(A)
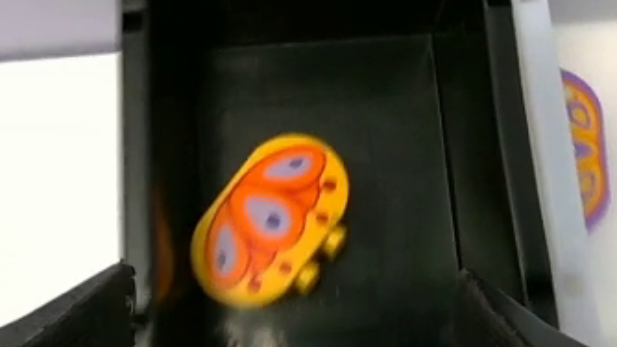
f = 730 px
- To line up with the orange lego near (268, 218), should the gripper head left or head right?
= left
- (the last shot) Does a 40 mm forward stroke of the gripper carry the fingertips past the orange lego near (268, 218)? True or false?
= false
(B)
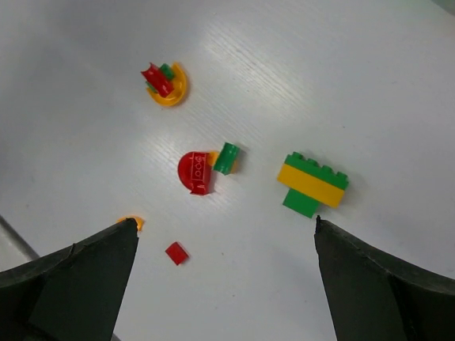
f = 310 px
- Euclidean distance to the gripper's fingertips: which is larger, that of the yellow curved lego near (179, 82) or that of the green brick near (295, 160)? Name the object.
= yellow curved lego
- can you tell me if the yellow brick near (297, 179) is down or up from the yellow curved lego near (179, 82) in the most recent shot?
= down
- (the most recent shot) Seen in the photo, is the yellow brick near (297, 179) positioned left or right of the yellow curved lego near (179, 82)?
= right
